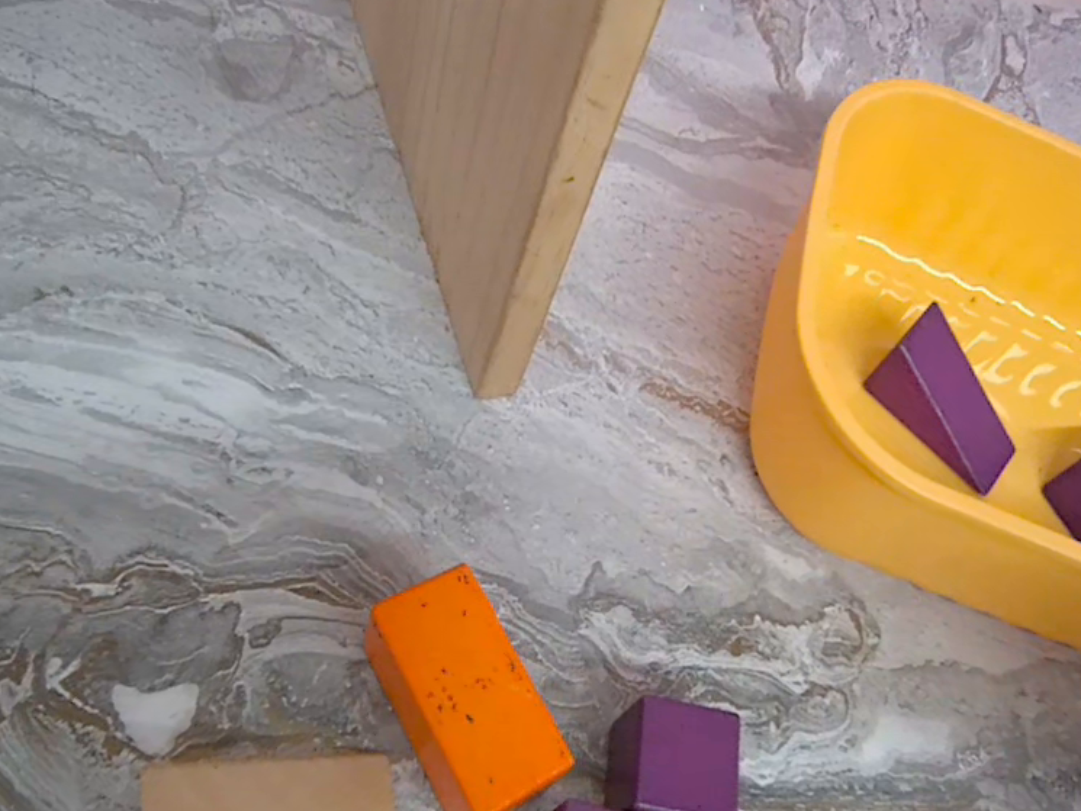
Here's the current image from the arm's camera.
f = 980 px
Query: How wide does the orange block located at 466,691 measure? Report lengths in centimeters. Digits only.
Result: 3.5
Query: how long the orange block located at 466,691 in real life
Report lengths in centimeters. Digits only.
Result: 6.0
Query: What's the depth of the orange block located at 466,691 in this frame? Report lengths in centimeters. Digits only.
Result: 25.3
